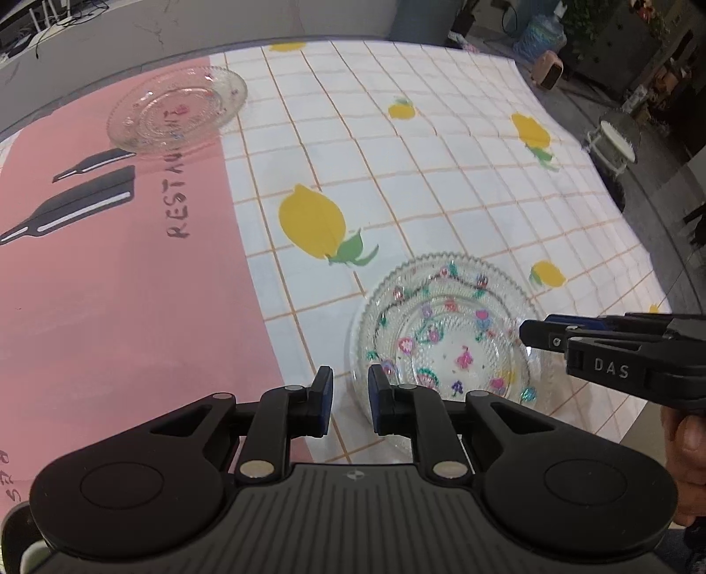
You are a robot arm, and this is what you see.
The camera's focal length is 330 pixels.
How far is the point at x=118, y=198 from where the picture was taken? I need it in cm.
The depth is 21.6 centimeters.

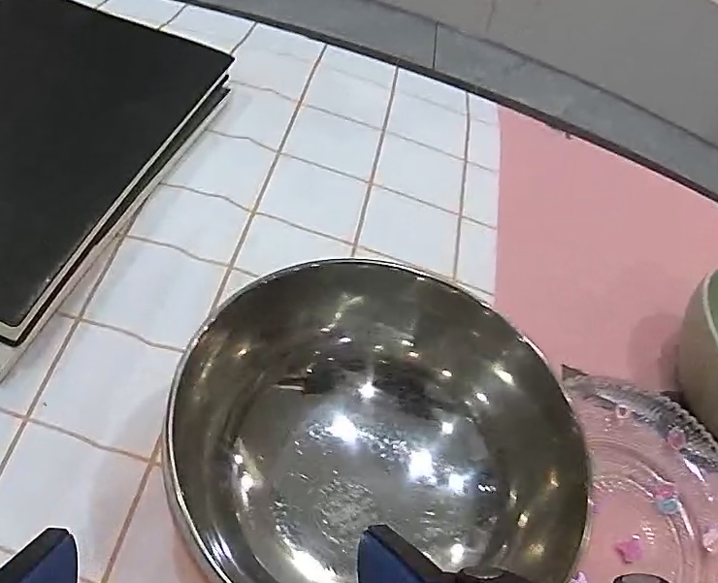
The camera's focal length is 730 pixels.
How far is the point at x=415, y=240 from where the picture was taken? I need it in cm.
The depth is 36.7 centimeters.

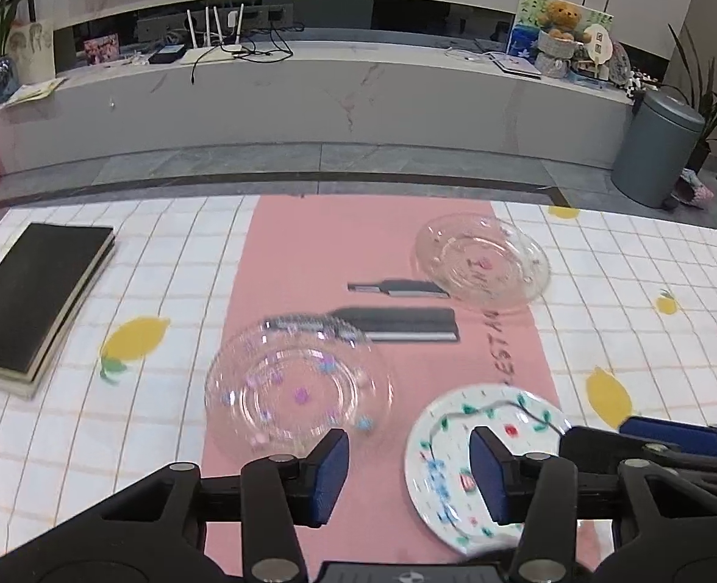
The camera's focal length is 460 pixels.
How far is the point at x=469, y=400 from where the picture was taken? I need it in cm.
The depth is 35.5 centimeters.

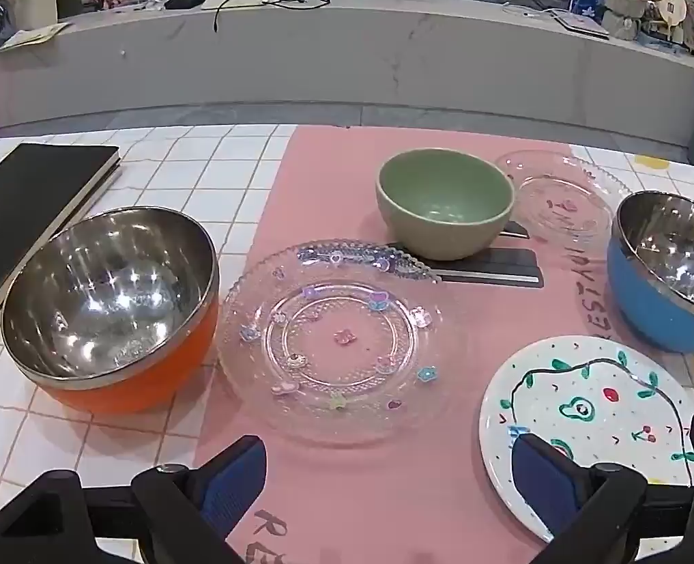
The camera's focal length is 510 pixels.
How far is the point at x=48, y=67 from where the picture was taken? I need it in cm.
The depth is 139.3 centimeters.

